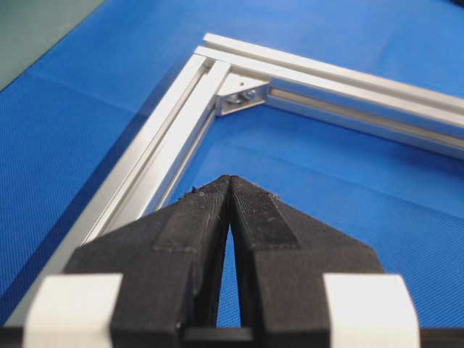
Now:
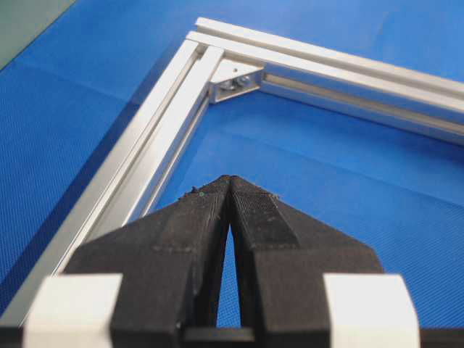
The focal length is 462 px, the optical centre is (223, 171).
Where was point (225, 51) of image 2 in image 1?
[231, 65]
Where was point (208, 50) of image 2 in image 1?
[215, 64]
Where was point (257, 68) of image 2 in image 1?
[262, 82]
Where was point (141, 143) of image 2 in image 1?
[148, 152]
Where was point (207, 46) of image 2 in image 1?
[214, 60]
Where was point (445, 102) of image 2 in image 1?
[445, 117]
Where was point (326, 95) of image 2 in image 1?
[329, 109]
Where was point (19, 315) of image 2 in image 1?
[27, 316]
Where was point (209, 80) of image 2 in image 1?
[216, 93]
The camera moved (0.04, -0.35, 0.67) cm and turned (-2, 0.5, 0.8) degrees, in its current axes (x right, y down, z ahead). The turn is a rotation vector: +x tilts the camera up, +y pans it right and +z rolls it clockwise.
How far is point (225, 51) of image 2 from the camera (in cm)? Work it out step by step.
In image 1: (231, 65)
Lens distortion: small
Corrected for the turn = (231, 65) rotated by (2, -0.5, -0.8) degrees = (225, 48)
Shift in y = 48 - 51 = -3 px, too small to triangulate
Depth ~ 31.9 cm
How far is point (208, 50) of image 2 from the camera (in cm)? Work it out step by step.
In image 1: (215, 64)
Lens distortion: small
Corrected for the turn = (215, 64) rotated by (2, -0.5, -0.8) degrees = (209, 47)
Shift in y = 47 - 50 = -3 px, too small to triangulate
Depth ~ 31.8 cm
